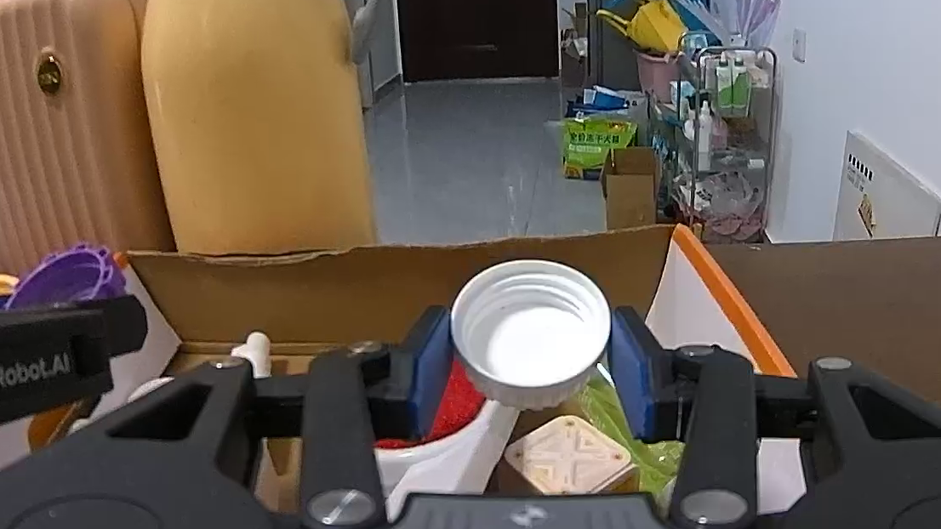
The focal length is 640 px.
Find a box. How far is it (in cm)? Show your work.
Pixel: (630, 174)
Edges: (601, 188), (657, 188)
Span in the image = 657 - 601 = 56 px
True span: about 18.3 cm
Distance from the camera = focal length * true span / span in the image = 640 * 18.3 / 56 = 209.1 cm
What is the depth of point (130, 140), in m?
0.346
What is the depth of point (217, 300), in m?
0.336
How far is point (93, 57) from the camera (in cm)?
31.7
